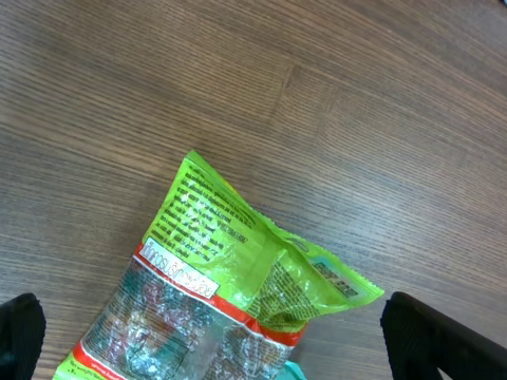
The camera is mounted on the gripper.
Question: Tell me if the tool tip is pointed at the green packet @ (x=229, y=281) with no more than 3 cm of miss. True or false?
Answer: false

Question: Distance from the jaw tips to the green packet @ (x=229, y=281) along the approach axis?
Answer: 7.9 cm

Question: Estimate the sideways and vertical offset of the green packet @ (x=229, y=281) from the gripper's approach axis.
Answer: 0.9 cm to the right, 5.7 cm down

